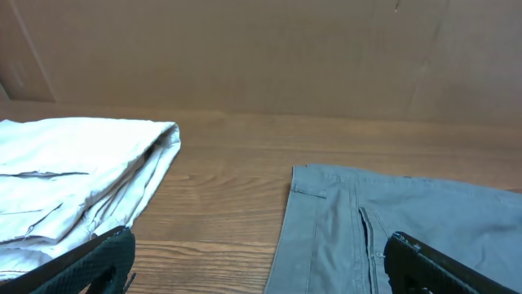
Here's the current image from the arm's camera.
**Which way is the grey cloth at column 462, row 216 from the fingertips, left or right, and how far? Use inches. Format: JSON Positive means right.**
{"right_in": 10.5}

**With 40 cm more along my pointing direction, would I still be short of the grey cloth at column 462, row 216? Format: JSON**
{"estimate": false}

